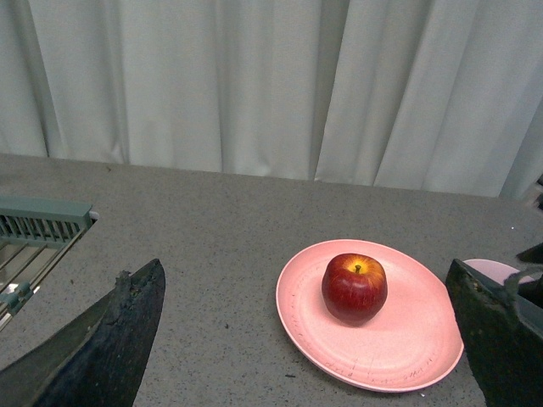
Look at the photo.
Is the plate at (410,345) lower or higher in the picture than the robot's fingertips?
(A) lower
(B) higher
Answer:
(A)
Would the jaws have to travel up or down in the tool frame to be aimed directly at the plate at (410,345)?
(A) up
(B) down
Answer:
(B)
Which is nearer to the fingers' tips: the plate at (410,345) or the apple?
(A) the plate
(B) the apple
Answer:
(B)
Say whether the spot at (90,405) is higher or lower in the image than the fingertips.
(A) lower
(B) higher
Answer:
(A)
